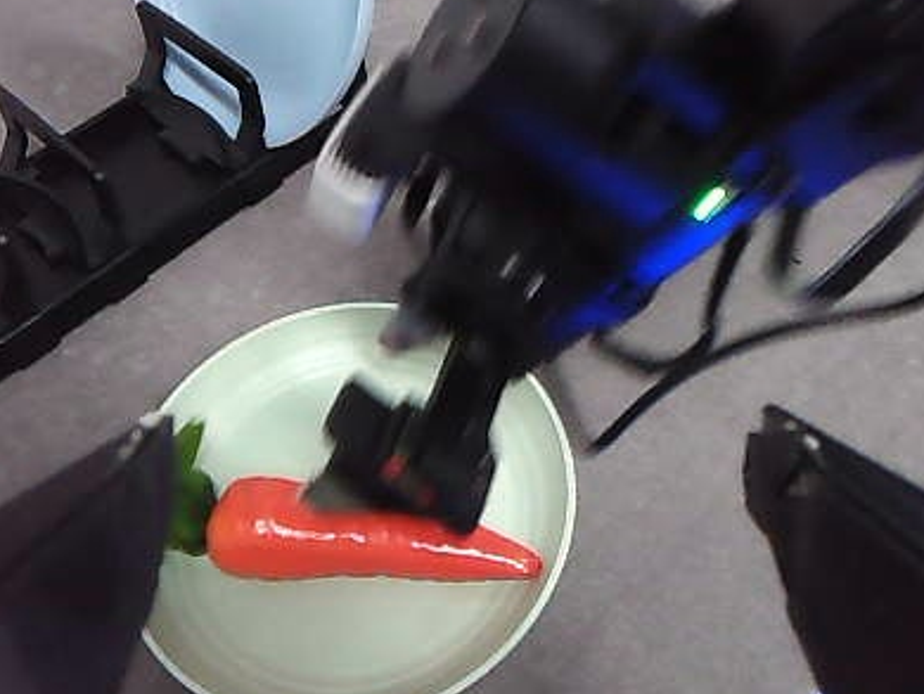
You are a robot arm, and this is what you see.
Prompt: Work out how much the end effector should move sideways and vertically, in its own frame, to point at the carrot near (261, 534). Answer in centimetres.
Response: Aligning the claw with the carrot near (261, 534) in the tool frame takes 8.4 cm left and 20.3 cm down.

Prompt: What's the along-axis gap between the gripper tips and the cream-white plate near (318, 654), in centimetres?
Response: The cream-white plate near (318, 654): 24.5 cm.

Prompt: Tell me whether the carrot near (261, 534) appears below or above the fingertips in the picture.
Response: In the picture, the carrot near (261, 534) is below the fingertips.

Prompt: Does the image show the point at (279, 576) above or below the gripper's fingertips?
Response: In the image, the point at (279, 576) is below the gripper's fingertips.

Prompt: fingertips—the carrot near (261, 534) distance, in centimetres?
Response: 34.0 cm, roughly.

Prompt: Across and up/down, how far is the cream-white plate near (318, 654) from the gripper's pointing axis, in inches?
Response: Move the gripper 2.4 in left and 10.0 in down.

